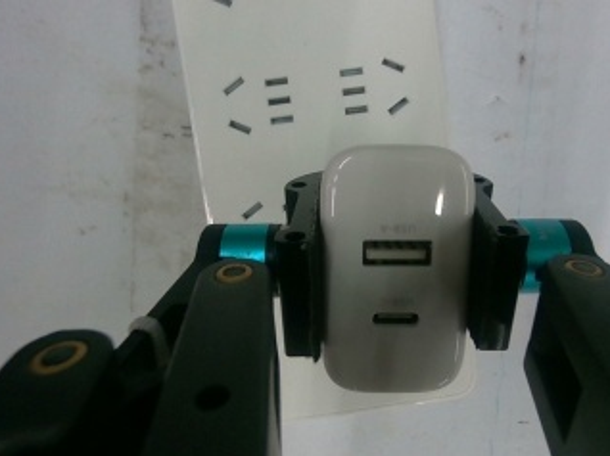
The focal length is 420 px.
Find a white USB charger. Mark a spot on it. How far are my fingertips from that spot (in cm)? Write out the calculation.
Where the fingertips would meet: pixel (383, 253), depth ~ 11.2 cm
White USB charger: pixel (399, 261), depth ~ 9.7 cm
Forward = object depth - fingertip depth = 9.7 - 11.2 = -1.5 cm
Right of the fingertips ~ 0.3 cm
Down from the fingertips ~ 0.1 cm
Total distance = sqrt(forward**2 + right**2 + down**2) = sqrt((-1.5)**2 + 0.3**2 + 0.1**2) = 1.5 cm
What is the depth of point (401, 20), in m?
0.14
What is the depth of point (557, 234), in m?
0.09
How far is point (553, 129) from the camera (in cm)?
17.3
